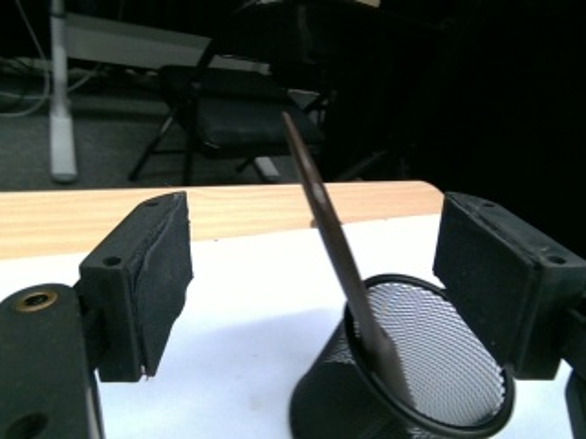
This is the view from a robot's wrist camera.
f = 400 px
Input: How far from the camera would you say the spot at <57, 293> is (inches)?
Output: The estimated depth of the spot at <57, 293> from the camera is 3 in.
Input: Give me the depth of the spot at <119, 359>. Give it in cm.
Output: The estimated depth of the spot at <119, 359> from the camera is 8 cm.
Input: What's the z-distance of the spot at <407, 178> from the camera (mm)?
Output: From where the picture was taken, the spot at <407, 178> is about 1451 mm away.
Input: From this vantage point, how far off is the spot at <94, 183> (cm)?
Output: The camera sees the spot at <94, 183> at a depth of 128 cm.
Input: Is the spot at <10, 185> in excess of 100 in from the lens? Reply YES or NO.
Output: NO
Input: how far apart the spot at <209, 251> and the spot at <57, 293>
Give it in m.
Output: Taking depth into account, the spot at <209, 251> and the spot at <57, 293> are 0.27 m apart.
